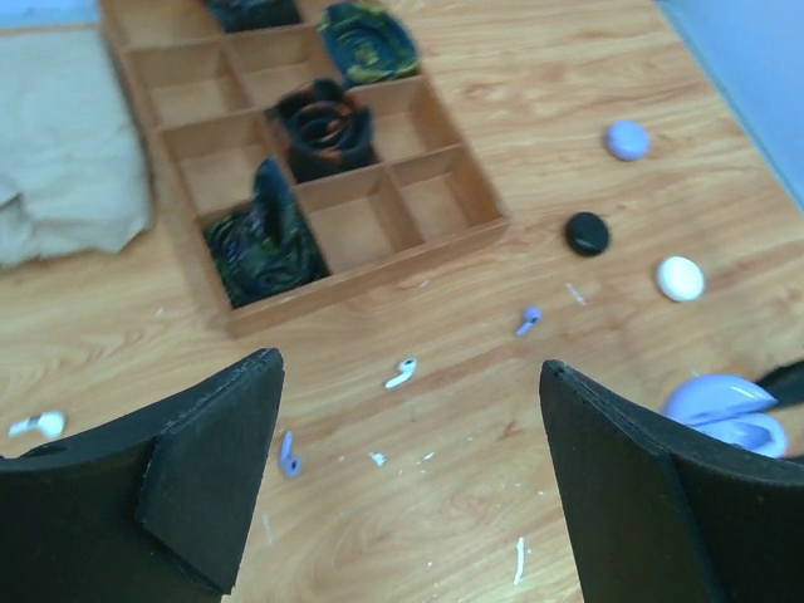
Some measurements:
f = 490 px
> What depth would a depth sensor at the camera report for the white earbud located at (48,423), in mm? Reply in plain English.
The white earbud located at (48,423) sits about 332 millimetres away.
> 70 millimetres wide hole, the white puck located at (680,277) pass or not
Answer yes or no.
Yes
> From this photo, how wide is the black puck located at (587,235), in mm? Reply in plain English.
roughly 45 millimetres
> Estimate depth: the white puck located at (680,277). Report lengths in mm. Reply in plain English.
Somewhere near 506 millimetres.
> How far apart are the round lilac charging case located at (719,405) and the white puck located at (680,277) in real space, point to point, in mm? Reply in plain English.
roughly 334 millimetres
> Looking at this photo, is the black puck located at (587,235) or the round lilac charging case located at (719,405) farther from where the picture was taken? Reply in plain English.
The black puck, by depth.
